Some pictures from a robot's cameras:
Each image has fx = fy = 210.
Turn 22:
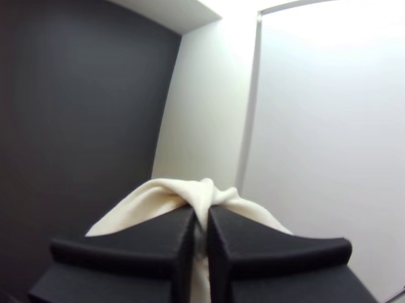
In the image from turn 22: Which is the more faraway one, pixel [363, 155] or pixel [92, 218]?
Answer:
pixel [92, 218]
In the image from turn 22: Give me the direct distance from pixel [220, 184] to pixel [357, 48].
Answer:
about 688 mm
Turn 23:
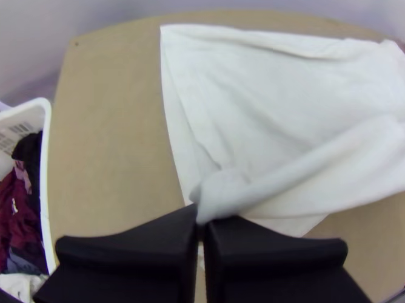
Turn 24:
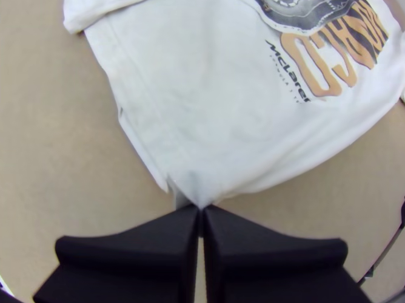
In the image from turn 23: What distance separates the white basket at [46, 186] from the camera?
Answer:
about 252 mm
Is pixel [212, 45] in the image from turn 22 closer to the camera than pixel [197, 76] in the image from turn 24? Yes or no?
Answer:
no
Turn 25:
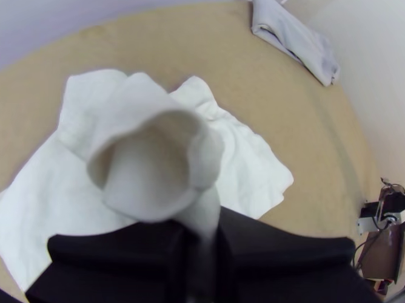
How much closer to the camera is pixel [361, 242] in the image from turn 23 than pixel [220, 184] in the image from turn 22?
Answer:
551 mm
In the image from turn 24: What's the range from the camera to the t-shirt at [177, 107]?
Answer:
about 181 mm
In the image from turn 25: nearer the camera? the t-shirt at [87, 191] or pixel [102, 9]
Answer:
the t-shirt at [87, 191]
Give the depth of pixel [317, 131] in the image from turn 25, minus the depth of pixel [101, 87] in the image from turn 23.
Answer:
114 mm
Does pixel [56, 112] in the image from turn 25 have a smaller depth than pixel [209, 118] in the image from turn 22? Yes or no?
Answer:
yes
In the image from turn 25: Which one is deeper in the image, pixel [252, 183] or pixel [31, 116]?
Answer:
pixel [252, 183]
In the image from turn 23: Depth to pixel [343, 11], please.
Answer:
about 405 mm
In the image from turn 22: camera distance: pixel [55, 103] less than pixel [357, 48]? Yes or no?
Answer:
no
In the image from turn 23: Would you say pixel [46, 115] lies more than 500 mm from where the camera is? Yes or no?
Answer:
no
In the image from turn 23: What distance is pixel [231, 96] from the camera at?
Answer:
about 289 mm
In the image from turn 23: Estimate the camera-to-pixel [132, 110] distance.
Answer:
about 282 mm
